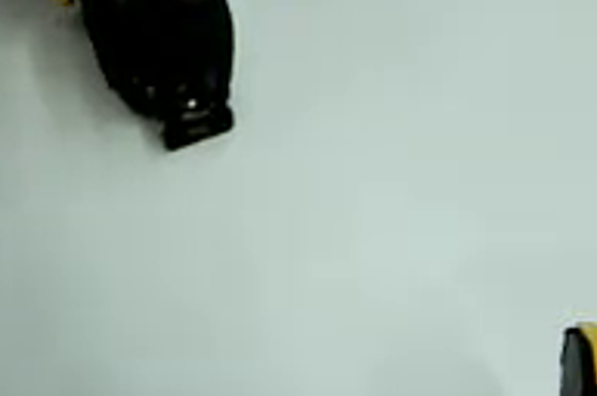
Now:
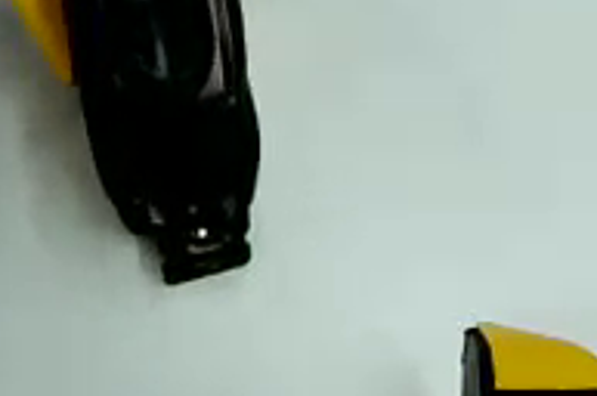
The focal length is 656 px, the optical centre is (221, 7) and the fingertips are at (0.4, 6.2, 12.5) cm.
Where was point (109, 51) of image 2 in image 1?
out of view
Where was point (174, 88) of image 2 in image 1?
out of view
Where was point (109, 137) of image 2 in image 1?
[108, 36]
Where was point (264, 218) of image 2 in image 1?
[243, 99]
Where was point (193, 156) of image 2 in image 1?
[177, 47]
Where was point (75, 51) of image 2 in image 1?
out of view
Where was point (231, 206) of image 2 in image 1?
[212, 80]
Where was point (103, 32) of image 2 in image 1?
out of view
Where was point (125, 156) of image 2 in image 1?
[122, 49]
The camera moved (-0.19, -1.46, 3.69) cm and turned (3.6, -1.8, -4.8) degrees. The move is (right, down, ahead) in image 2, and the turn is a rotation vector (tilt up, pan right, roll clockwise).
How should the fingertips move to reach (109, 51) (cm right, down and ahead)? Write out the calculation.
Same point in image 1: out of view, so can't triangulate
Depth ≈ 16.2 cm
Right of the camera = (x - centre x) · depth / focal length = (109 - 221) · 16.2 / 656 = -2.8 cm
Down from the camera = (y - centre y) · depth / focal length = (51 - 7) · 16.2 / 656 = 1.1 cm
Offset = (right, down, depth) - fingertips = (-2.8, 1.1, 16.2) - (0.4, 6.2, 12.5) = (-3.2, -5.1, 3.7) cm
Would closing now pinch that exact spot? no
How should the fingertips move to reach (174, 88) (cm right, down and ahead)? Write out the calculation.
Same point in image 1: out of view, so can't triangulate
Depth ≈ 15.8 cm
Right of the camera = (x - centre x) · depth / focal length = (174 - 221) · 15.8 / 656 = -1.1 cm
Down from the camera = (y - centre y) · depth / focal length = (88 - 7) · 15.8 / 656 = 2.0 cm
Offset = (right, down, depth) - fingertips = (-1.1, 2.0, 15.8) - (0.4, 6.2, 12.5) = (-1.5, -4.2, 3.3) cm
Would closing now pinch that exact spot? no
